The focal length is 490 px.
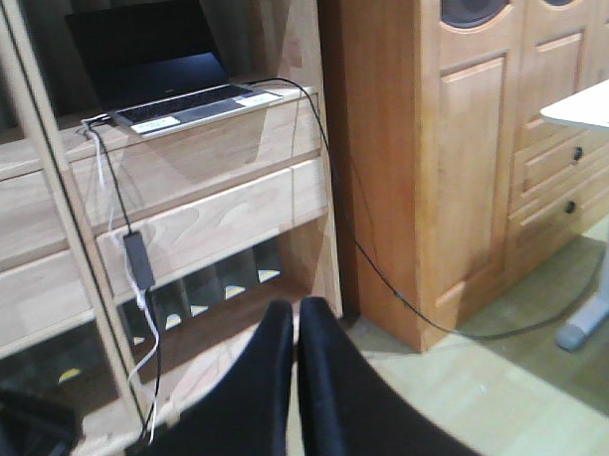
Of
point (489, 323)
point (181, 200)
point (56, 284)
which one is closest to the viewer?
point (56, 284)

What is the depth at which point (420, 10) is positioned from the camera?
98.7cm

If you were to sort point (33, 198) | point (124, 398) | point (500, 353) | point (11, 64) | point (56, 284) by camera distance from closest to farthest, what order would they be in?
point (11, 64)
point (33, 198)
point (56, 284)
point (124, 398)
point (500, 353)

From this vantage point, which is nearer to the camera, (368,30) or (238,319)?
(368,30)

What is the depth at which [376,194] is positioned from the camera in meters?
1.304

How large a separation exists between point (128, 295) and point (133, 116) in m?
0.361

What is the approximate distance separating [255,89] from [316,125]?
0.167 m

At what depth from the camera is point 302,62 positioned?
113.6 centimetres

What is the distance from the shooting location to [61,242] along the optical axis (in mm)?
888

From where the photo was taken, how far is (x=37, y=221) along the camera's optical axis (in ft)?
2.798

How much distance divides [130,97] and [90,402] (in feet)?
2.442

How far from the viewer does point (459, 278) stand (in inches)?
56.22

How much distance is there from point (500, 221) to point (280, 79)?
30.67 inches

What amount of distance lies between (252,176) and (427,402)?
2.386ft

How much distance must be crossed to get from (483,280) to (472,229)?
21.6cm

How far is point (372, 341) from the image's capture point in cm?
150.0

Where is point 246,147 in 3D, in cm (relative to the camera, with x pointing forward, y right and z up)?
(105.4, -12.5, 17.4)

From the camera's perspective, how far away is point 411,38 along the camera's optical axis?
3.365 feet

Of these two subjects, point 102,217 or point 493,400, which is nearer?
point 102,217

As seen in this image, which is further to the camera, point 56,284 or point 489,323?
point 489,323

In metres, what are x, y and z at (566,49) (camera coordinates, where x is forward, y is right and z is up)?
(1.406, 0.744, 0.510)

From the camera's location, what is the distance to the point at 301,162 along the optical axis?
3.802 feet

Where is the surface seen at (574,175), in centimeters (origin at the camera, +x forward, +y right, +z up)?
(171.7, 92.7, 18.2)
